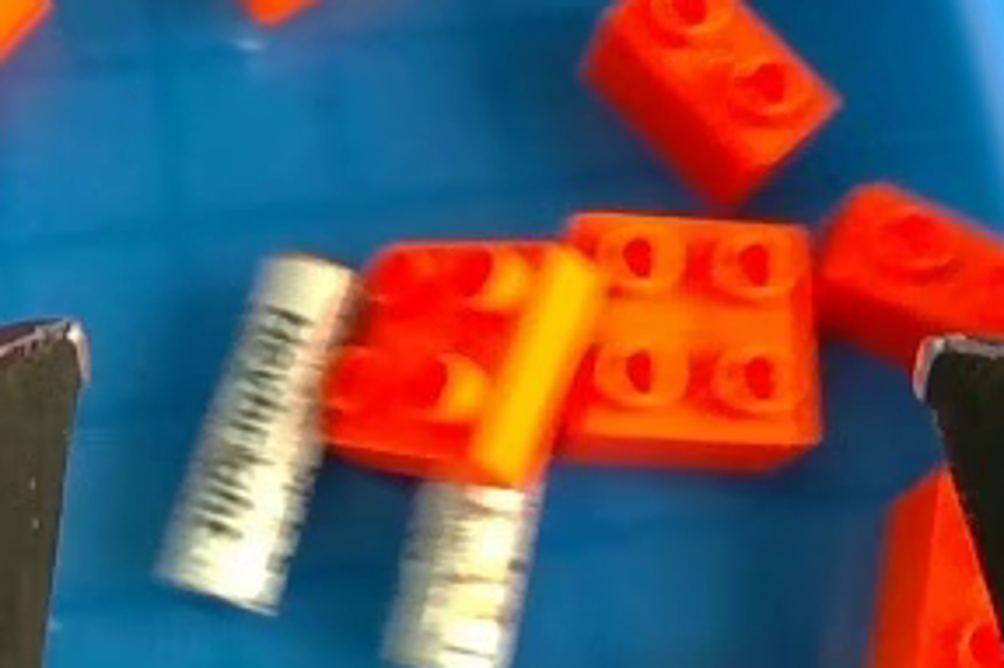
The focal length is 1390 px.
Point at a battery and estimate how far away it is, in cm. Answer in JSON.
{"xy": [243, 498], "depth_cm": 17.1}
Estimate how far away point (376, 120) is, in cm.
20.4
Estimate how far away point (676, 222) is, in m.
0.181
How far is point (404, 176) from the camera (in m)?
0.202
